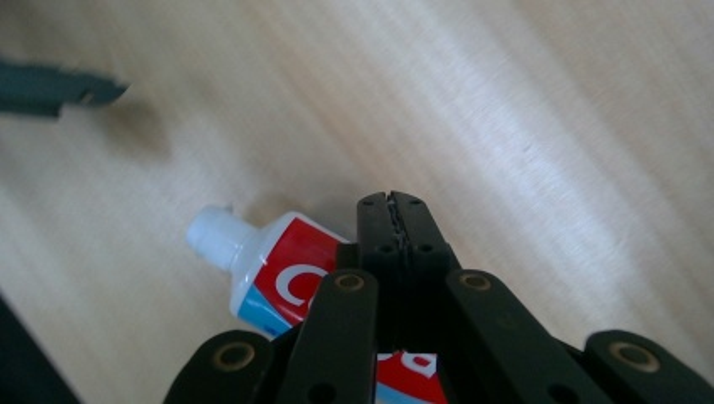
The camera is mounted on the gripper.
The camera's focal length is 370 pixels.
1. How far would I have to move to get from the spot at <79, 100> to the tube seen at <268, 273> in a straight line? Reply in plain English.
0.086 m or so.
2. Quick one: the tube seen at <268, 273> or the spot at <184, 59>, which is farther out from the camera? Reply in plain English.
The farther one is the spot at <184, 59>.
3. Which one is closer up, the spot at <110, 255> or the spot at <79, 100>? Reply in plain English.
The spot at <79, 100> is nearer.
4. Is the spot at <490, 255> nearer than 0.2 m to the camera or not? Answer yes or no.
Yes
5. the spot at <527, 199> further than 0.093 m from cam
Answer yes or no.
Yes
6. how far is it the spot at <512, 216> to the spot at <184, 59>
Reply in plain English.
Approximately 0.132 m.
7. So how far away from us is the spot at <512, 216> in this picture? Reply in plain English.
Approximately 0.127 m.
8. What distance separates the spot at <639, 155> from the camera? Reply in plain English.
Around 0.120 m.
